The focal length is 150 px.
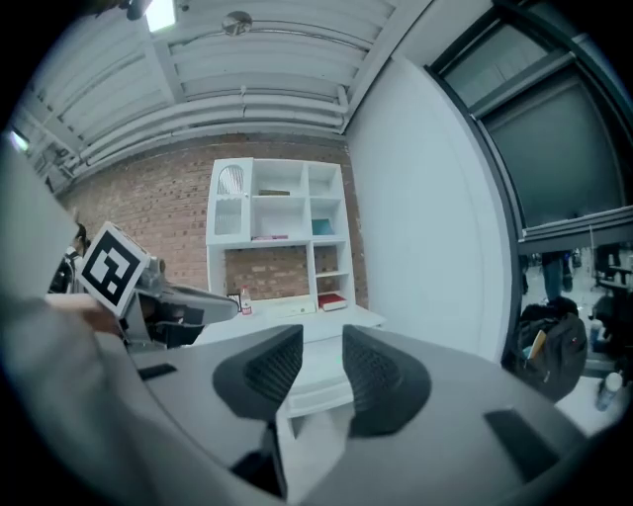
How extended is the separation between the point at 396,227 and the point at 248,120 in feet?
5.66

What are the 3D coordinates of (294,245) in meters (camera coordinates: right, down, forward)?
(-0.221, -0.043, 1.248)

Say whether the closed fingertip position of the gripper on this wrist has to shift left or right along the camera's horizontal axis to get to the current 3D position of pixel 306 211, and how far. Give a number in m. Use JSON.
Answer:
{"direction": "left", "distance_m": 0.098}

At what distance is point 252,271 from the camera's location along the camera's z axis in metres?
1.19

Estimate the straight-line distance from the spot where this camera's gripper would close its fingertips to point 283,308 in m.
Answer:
0.91

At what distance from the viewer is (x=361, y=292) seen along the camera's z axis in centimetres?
143.8

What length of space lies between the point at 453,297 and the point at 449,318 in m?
0.12

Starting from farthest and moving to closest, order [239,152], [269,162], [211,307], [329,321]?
1. [239,152]
2. [269,162]
3. [329,321]
4. [211,307]

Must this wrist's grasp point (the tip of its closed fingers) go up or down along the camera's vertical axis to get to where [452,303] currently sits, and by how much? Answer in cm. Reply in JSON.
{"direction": "down", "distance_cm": 23.3}

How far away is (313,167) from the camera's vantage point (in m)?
1.14

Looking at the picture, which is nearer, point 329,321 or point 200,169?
point 329,321

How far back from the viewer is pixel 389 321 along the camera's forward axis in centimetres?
113.2

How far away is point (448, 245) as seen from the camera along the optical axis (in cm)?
65.0

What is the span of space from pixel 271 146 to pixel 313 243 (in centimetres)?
117.8

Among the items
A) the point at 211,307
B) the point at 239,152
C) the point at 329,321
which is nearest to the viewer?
the point at 211,307

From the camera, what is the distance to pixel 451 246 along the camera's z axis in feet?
2.08

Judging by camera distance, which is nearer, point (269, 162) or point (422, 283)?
point (422, 283)

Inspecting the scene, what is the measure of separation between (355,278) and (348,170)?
3.908 feet

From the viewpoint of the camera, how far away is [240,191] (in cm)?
92.3

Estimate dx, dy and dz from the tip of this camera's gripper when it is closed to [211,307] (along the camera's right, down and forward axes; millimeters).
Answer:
(-124, 16, 43)

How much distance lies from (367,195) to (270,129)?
128.4cm

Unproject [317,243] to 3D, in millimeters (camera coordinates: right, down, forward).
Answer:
(-18, -53, 1096)

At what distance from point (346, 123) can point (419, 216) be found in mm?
1306

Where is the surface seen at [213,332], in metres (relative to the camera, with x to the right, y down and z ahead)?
(-0.596, 0.456, 0.662)

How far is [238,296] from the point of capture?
1048 millimetres

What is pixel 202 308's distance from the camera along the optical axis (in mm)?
141
